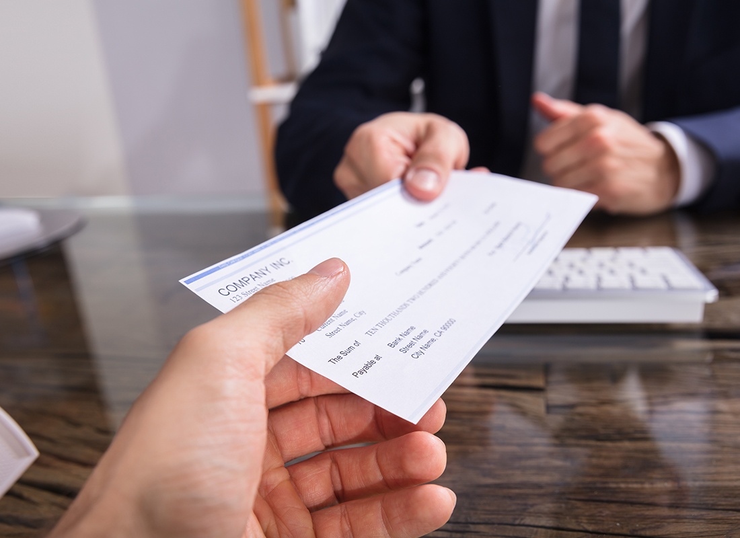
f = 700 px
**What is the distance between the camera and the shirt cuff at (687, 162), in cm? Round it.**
I'd say 63 cm.

